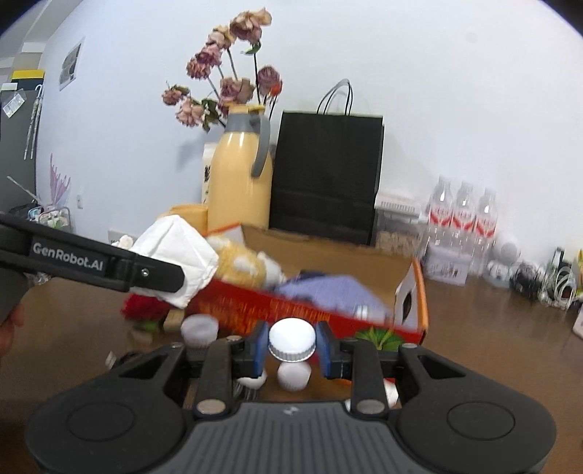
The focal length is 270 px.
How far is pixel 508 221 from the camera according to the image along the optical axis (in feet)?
1.773

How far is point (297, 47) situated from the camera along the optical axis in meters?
0.607

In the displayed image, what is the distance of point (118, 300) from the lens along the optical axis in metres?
0.327

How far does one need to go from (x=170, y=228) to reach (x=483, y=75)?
798 millimetres

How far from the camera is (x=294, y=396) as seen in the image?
22.2 centimetres

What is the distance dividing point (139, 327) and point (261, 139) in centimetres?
38.4

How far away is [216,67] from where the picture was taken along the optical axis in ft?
2.312

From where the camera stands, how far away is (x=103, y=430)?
3.9 centimetres

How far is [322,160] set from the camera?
592 millimetres

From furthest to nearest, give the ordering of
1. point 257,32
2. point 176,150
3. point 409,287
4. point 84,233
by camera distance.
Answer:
point 84,233 > point 176,150 > point 257,32 > point 409,287

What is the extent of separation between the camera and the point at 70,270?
104mm

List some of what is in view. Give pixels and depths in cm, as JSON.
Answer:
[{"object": "red flower", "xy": [144, 308], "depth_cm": 27.5}, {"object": "fluffy yellow toy", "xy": [241, 264], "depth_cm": 32.6}, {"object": "white bottle cap", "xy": [292, 339], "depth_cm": 13.1}, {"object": "small white pot", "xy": [199, 328], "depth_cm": 27.5}, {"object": "purple pack", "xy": [328, 292], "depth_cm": 33.4}]

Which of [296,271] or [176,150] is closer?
[296,271]

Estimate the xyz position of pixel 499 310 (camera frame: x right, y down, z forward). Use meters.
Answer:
(0.403, 0.093, 0.407)

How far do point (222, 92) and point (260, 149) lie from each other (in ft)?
0.668

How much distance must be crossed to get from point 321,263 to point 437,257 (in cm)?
26.4

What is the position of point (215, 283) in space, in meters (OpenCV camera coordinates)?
(-0.080, 0.022, 0.276)

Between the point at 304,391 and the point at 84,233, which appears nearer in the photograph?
the point at 304,391
